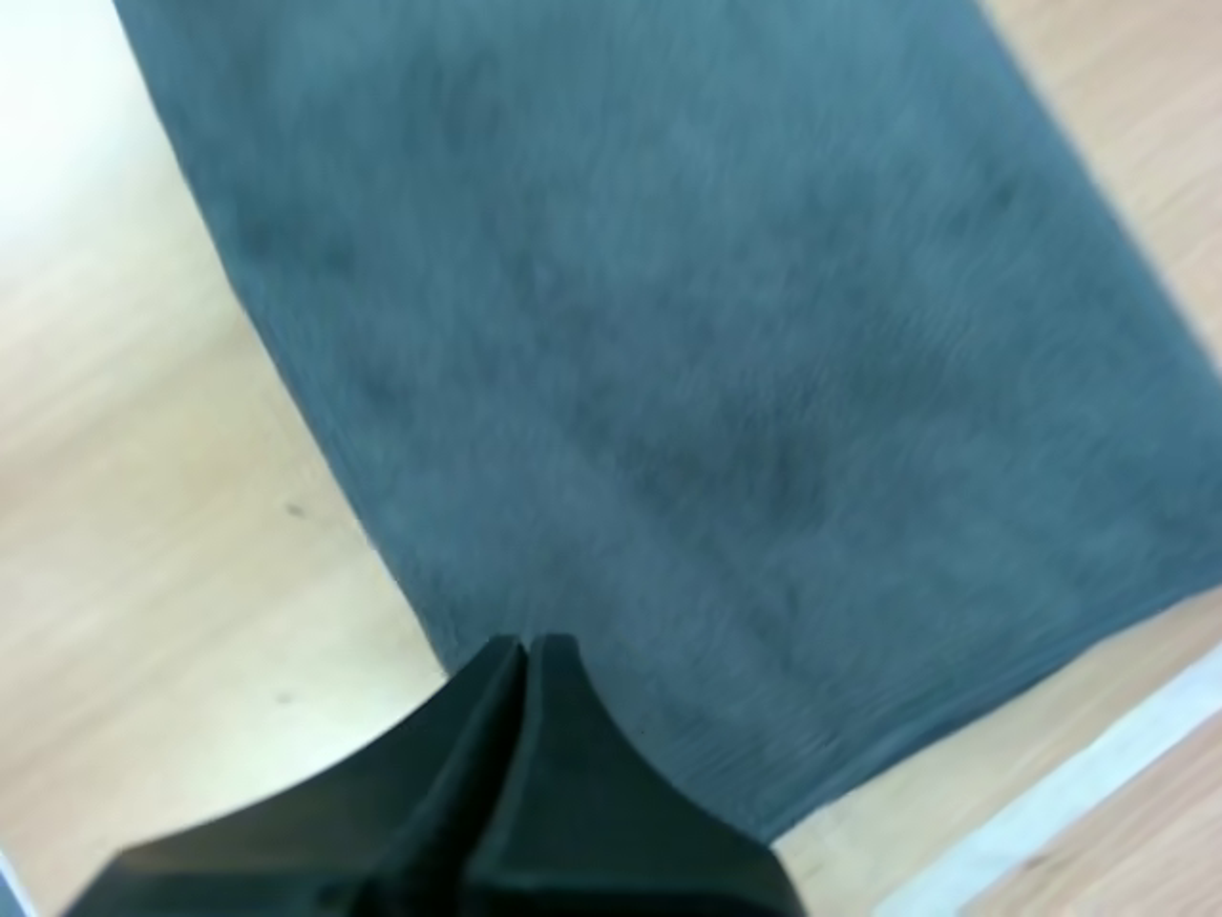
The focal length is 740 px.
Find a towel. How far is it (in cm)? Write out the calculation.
Position in the image: (726, 342)
Edge pixels: (339, 480), (1028, 84)
Apparent span = √((1028 - 339)² + (480 - 84)²) = 795 px
Physical span ≈ 19.2 cm
Depth = focal length · physical span / apparent span = 740 · 19.2 / 795 = 17.9 cm
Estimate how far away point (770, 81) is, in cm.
18.1
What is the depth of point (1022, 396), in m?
0.172
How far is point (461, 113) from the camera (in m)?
0.183
